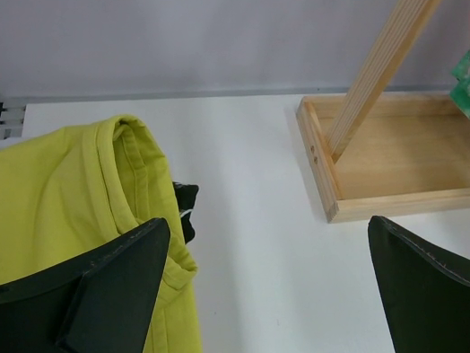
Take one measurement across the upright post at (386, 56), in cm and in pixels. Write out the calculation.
True span ≈ 4.2 cm
Edges: (372, 47), (400, 65)
Span in the image = √((400 - 372)² + (65 - 47)²) = 33 px
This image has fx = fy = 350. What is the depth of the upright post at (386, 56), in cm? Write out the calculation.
Depth = focal length × true span / span in the image = 350 × 4.2 / 33 = 44.5 cm
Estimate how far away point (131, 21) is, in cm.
54.0
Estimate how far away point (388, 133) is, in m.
0.700
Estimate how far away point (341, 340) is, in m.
0.474
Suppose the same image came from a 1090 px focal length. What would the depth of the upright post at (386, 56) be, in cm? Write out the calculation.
Depth = focal length × true span / span in the image = 1090 × 4.2 / 33 = 138.7 cm
